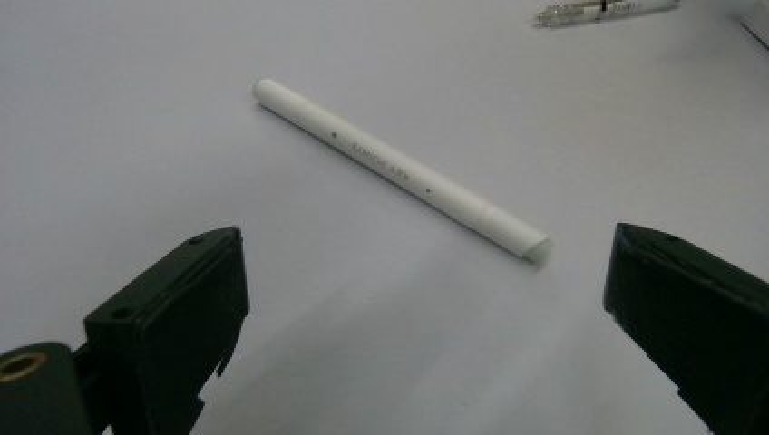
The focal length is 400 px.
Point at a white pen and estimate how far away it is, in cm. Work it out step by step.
Position in the image: (399, 173)
Endpoints: (256, 83), (546, 255)
Size in the image = √((546 - 256)² + (255 - 83)²) = 337 px
Physical size ≈ 14.5 cm
Depth = focal length × physical size / size in the image = 400 × 14.5 / 337 = 17.2 cm
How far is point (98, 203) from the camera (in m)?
0.146
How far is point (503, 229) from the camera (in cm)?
14.9
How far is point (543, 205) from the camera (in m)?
0.171
